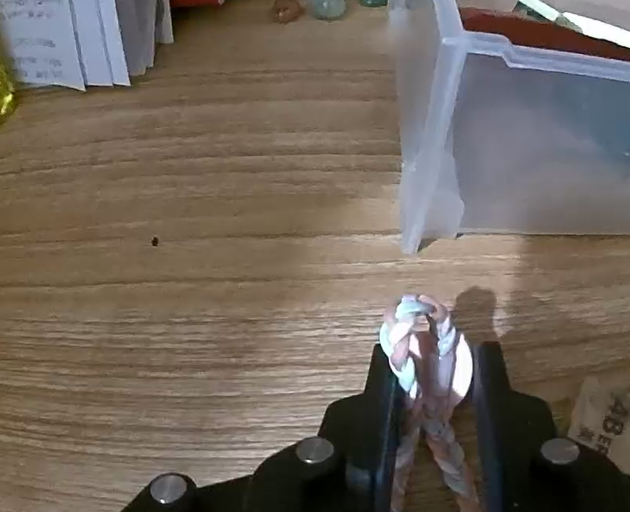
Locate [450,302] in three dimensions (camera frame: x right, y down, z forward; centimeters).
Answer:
(4.1, 1.4, 14.3)

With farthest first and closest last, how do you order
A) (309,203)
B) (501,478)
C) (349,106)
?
(349,106)
(309,203)
(501,478)

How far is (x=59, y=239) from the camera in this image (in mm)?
163

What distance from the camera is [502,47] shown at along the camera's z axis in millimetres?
89

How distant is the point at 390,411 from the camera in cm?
9.2

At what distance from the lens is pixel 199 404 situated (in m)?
0.13

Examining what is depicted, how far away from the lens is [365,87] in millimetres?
204

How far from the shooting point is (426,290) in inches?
5.73

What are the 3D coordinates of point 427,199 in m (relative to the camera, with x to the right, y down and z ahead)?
(0.032, -0.016, 0.135)

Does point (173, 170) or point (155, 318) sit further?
point (173, 170)

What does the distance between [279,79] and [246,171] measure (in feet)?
0.19

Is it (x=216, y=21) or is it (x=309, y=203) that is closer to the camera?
(x=309, y=203)

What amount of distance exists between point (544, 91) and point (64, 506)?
0.552 ft

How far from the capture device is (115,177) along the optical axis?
0.587 feet

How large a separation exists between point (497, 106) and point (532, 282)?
0.07m

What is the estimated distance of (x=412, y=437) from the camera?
0.368 ft

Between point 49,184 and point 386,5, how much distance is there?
20.0 cm
